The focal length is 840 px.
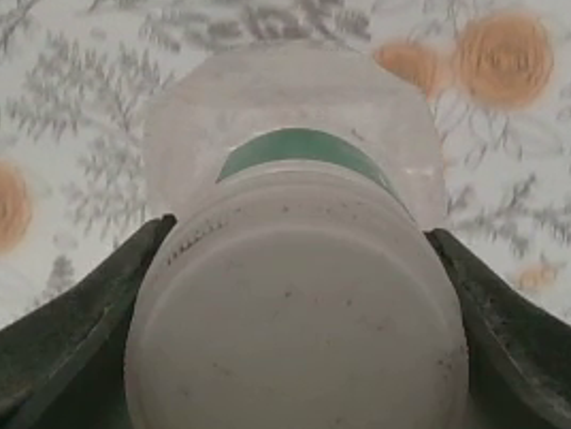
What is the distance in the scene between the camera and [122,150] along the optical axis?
333mm

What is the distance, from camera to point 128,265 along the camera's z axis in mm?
120

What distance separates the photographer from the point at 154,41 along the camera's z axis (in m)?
0.323

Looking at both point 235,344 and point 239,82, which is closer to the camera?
point 235,344

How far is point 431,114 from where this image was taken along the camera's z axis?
32.9 cm

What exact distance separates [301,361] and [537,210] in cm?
26.0

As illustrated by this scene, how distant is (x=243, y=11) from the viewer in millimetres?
320

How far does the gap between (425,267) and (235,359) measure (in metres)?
0.026

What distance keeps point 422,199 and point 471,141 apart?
0.032 meters

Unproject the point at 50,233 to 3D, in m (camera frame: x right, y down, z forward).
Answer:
(-0.094, 0.007, 0.342)

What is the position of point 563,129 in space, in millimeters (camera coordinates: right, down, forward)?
(112, -35, 333)

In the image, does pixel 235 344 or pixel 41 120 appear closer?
pixel 235 344

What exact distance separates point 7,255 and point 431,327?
0.272 m

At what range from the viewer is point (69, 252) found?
0.344m

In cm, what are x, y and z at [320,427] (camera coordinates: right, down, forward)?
(0.4, 2.6, 10.5)

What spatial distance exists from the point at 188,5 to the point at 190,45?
16mm

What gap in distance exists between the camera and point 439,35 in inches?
12.72

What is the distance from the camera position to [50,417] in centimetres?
7.4

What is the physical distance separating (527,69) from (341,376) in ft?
0.828

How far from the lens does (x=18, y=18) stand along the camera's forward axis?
0.320 metres
